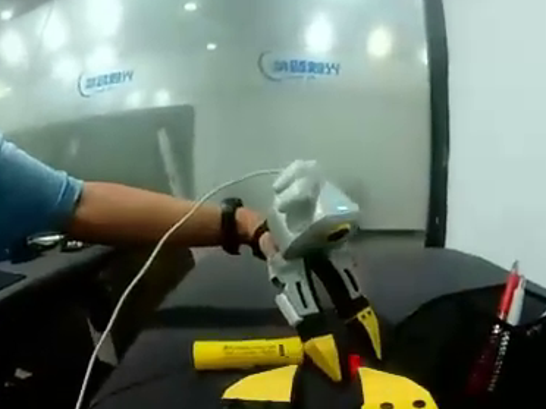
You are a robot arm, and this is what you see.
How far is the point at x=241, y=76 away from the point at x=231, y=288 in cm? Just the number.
62.8
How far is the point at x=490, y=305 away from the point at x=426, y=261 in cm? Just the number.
49.4
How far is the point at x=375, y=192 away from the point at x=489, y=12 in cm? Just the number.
63.6
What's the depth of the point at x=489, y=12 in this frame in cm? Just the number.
54.0
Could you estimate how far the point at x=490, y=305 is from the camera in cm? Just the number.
21.2
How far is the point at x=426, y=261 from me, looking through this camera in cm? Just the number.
67.0
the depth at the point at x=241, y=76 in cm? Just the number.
87.7
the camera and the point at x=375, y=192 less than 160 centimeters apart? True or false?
true
